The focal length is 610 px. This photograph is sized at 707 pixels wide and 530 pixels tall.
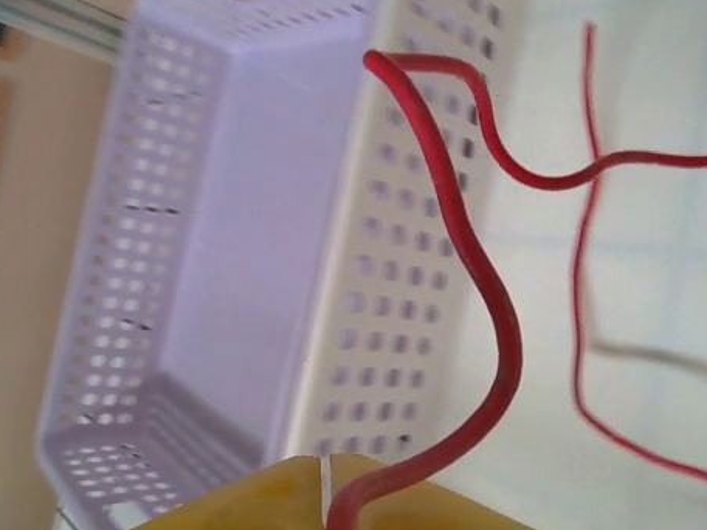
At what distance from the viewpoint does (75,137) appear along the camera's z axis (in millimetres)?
627

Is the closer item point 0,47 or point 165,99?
point 165,99

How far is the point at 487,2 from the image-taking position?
0.26 m

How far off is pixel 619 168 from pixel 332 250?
0.12m

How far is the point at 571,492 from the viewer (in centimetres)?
23.6

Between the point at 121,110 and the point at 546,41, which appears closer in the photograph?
the point at 546,41

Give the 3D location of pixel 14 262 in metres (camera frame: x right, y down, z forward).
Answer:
(-0.343, -0.002, 0.596)

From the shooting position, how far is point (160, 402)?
460mm

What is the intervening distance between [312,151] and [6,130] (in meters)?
0.39

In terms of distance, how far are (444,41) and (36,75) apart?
0.51 meters

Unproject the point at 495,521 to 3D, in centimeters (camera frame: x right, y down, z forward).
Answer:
(1.6, 2.9, 7.1)

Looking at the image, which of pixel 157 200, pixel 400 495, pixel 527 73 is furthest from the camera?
pixel 157 200

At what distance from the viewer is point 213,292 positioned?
0.43 m

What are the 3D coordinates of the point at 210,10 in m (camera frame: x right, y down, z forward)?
(-0.094, -0.166, 0.392)

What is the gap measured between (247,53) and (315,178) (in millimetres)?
138

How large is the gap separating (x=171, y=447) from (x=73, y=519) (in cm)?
9.1

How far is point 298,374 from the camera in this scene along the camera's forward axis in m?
0.23

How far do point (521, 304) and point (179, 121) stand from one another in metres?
0.30

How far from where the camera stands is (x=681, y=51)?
231 mm

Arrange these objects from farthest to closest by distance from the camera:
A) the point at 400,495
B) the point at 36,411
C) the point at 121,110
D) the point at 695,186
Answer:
the point at 36,411, the point at 121,110, the point at 695,186, the point at 400,495

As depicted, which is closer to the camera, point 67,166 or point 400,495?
point 400,495

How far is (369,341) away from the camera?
0.816ft

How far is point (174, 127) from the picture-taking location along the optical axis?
447 millimetres
